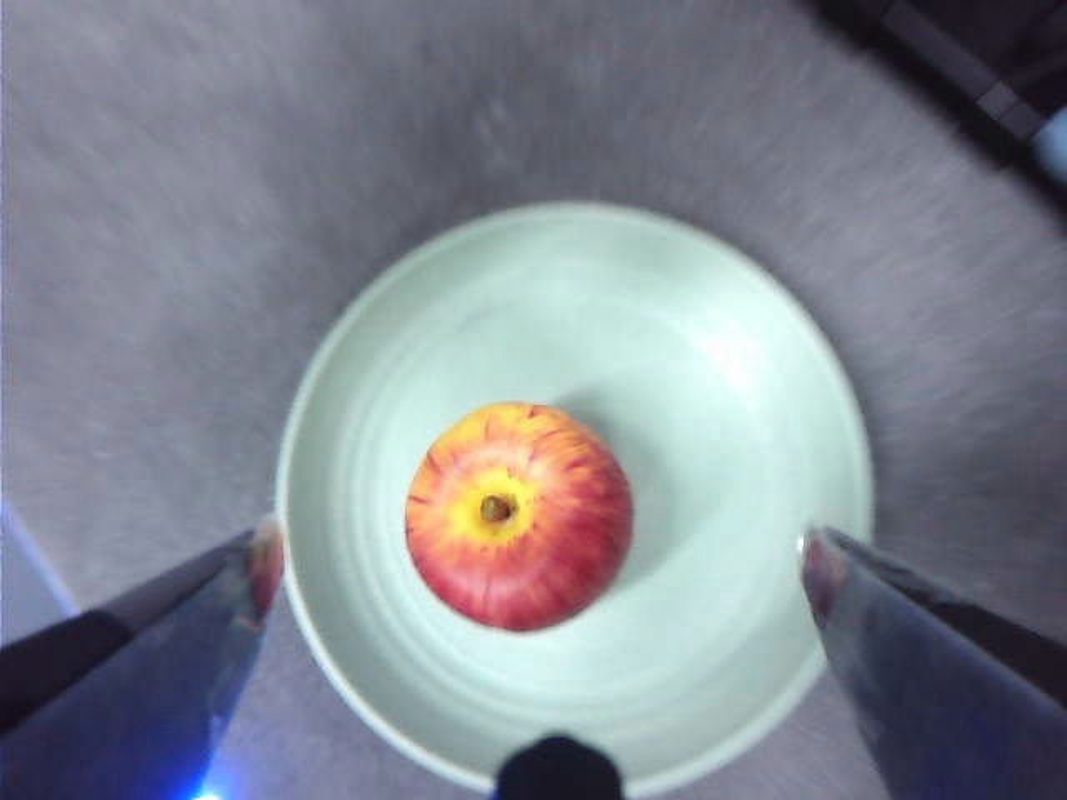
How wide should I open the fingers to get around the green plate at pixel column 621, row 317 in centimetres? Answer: ~19.9 cm
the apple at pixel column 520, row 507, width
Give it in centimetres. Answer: ~6.4 cm
